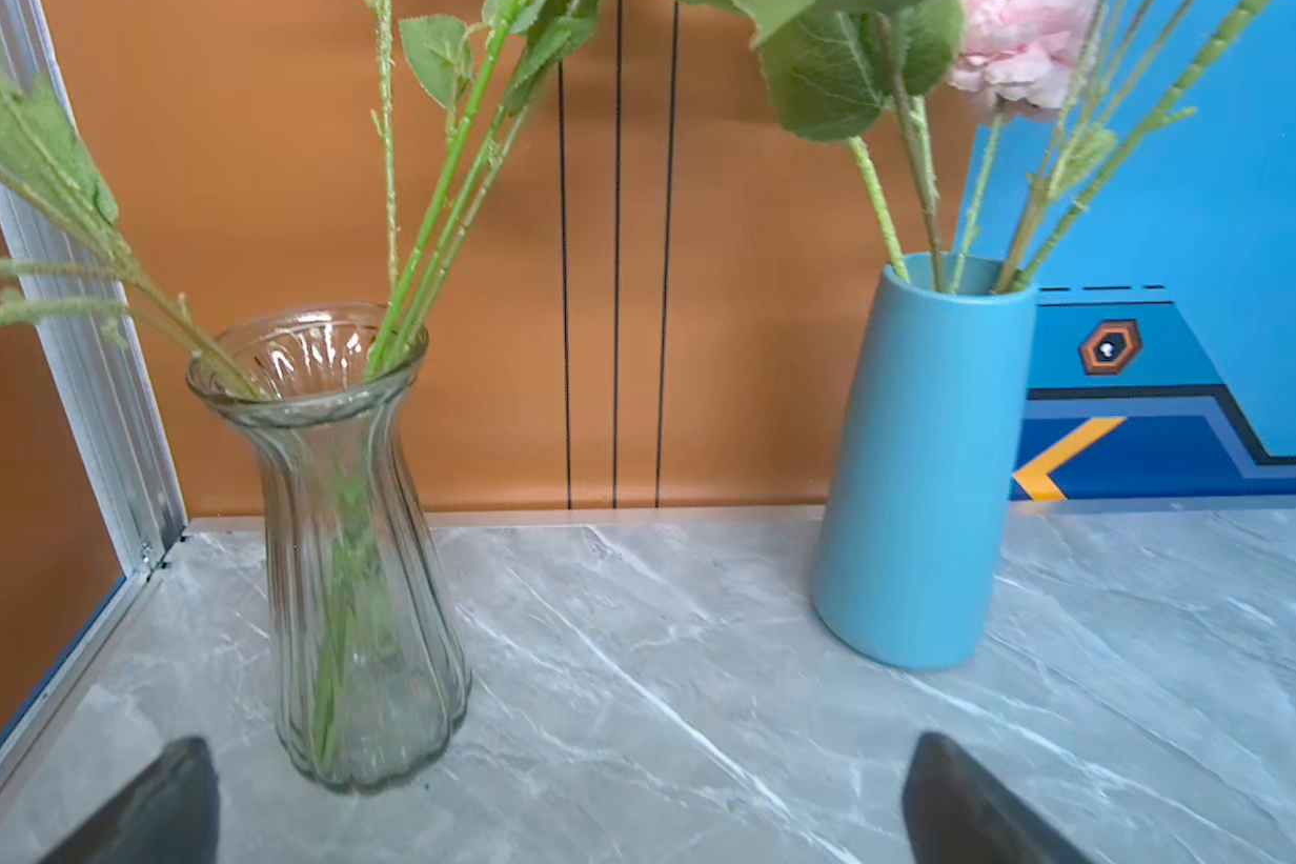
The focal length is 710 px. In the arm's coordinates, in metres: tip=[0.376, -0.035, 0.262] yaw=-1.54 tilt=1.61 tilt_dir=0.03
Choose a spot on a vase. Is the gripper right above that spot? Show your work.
Vase: at (367, 649)
Spot straight below the gripper: below the image
Offset right in the image ~ -0.089 m
Offset up in the image ~ 0.190 m
Image right, in the arm's axes = (cos(yaw), sin(yaw)) = (cos(-1.54), sin(-1.54)) = (0.031, -1.000)
Image up, in the arm's axes = (-sin(yaw), cos(yaw)) = (1.000, 0.031)
Move = offset right * image right + offset up * image up = -0.089 * (0.031, -1.000) + 0.190 * (1.000, 0.031) = (0.187, 0.095) m
Goal = tip + move = (0.376, -0.035) + (0.187, 0.095) = (0.563, 0.060) m
Distance to move = sqrt(0.187**2 + 0.095**2) = 0.210 m
Lined up (within 0.02 m)? 0.210 >= 0.02, so no
